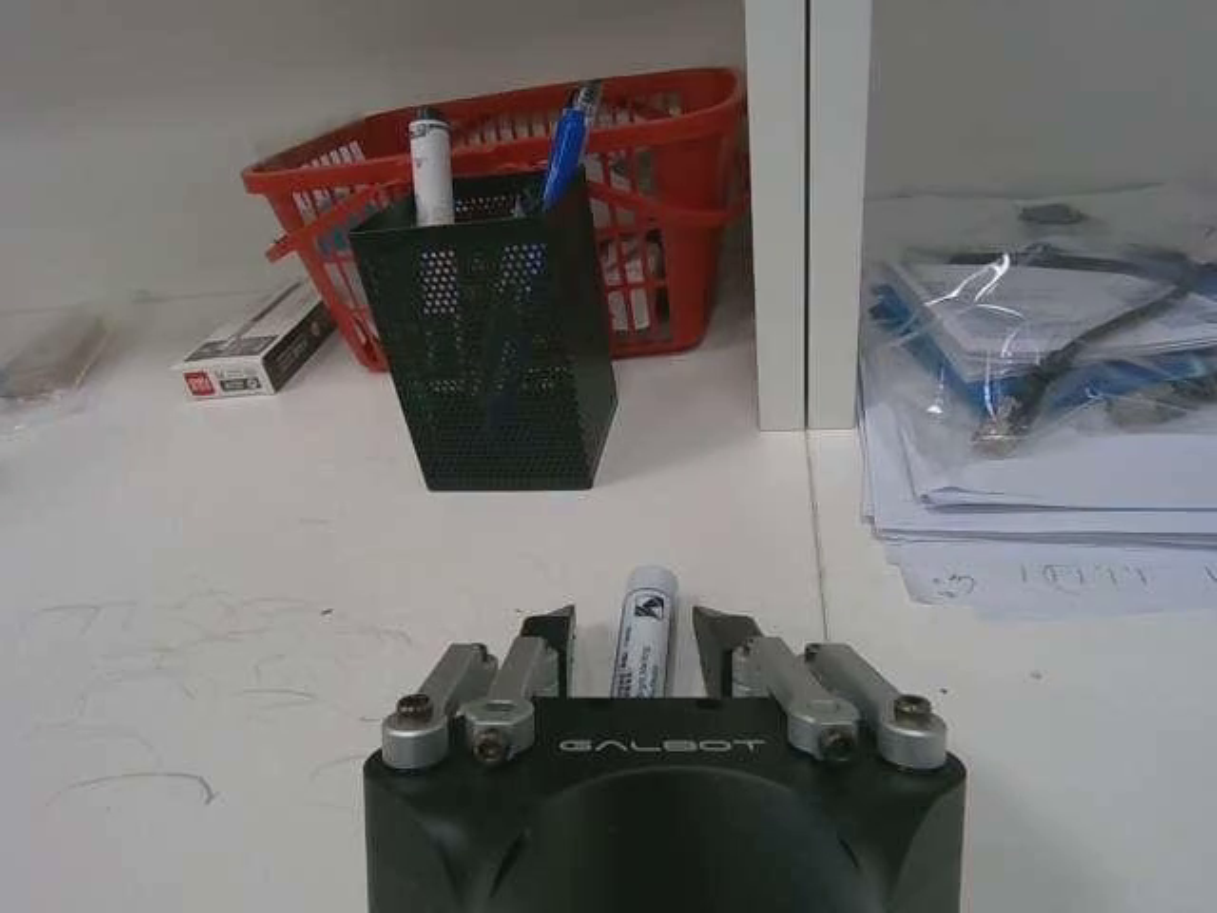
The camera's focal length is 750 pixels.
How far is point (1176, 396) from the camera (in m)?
0.261
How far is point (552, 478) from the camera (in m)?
0.301
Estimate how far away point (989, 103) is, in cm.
44.4
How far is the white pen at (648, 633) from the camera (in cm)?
21.2
